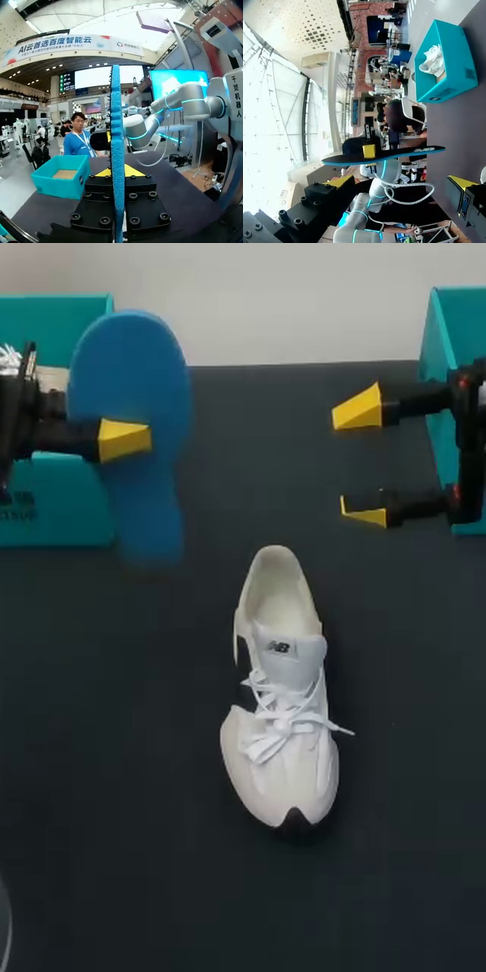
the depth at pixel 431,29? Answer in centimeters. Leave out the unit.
40
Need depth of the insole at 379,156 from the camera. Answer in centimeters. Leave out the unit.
25
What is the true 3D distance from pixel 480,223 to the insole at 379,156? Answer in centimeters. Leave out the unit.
22
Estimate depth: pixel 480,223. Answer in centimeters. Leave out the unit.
3
